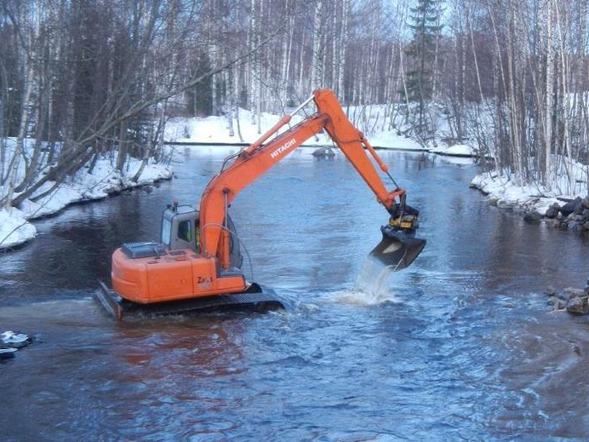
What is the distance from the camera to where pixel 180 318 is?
12.5m

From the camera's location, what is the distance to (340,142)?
13175 mm

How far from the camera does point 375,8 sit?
6386cm

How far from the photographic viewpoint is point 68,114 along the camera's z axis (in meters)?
24.8

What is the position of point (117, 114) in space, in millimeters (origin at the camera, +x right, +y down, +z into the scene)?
(-5028, -3021, 23942)

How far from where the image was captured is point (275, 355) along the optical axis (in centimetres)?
1087

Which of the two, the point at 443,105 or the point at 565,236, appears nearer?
the point at 565,236

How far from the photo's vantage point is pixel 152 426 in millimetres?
8508

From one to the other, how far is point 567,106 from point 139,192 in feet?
51.6

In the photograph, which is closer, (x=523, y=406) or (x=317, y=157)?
(x=523, y=406)

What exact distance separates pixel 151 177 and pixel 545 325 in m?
24.7

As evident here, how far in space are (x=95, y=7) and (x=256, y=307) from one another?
13.1 m

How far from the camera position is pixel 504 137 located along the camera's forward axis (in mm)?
32834

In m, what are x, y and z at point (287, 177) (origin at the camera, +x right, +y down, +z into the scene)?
(-0.31, -1.92, 36.87)

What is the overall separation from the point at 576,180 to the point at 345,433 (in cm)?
2281

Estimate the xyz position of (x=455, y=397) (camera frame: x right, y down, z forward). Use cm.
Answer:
(182, 199, 928)

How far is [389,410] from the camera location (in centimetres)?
885

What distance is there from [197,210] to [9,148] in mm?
16543

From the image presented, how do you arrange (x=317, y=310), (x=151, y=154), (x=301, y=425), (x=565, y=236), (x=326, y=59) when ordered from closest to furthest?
(x=301, y=425), (x=317, y=310), (x=565, y=236), (x=151, y=154), (x=326, y=59)

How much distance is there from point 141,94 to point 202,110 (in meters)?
45.5

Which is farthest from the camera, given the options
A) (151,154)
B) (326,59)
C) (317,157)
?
(326,59)

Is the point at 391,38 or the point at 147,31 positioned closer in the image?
the point at 147,31

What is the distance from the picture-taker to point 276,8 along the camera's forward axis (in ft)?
115
